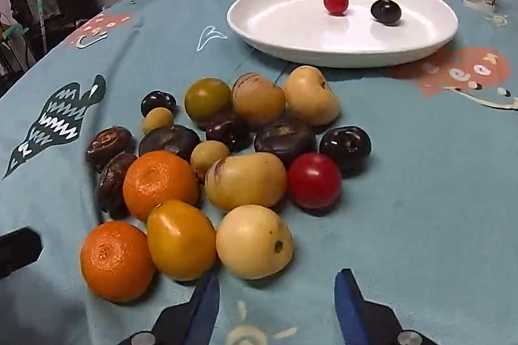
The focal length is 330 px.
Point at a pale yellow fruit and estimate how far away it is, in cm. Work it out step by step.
Pixel: (254, 241)
Edge pixels: (241, 205), (265, 277)
Apparent size = √((265 − 241)² + (277 − 205)²) = 76 px
Real size ≈ 3.6 cm
Depth = focal length × real size / apparent size = 330 × 3.6 / 76 = 15.6 cm
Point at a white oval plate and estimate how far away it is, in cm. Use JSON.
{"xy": [283, 18], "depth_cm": 35.4}
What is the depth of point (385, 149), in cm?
21.0
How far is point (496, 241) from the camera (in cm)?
15.6
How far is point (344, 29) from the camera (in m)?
0.322
